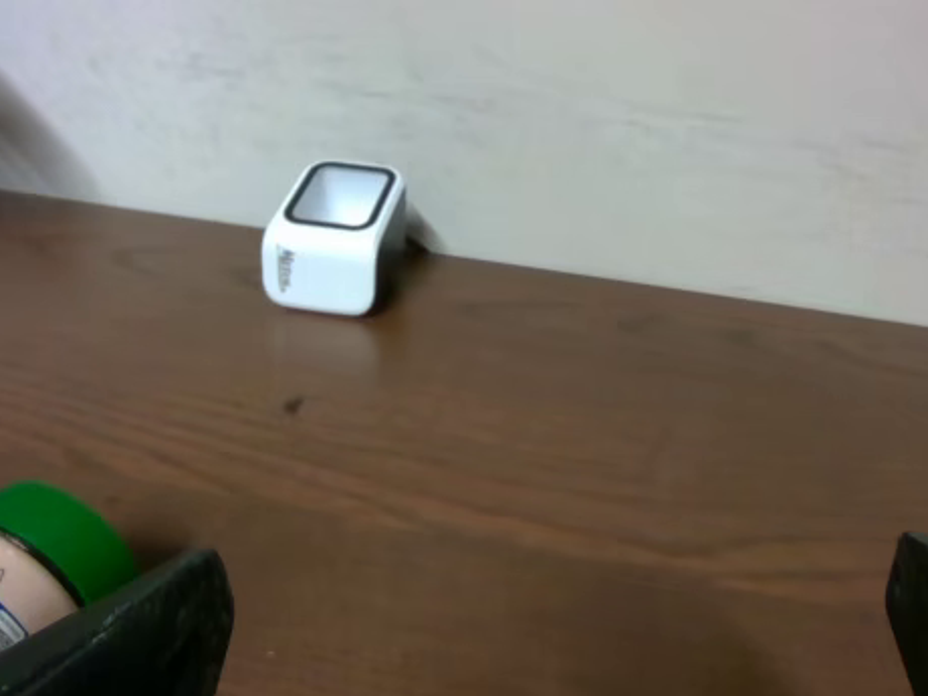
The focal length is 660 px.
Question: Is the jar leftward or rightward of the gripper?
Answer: left

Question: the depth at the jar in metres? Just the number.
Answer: 0.213

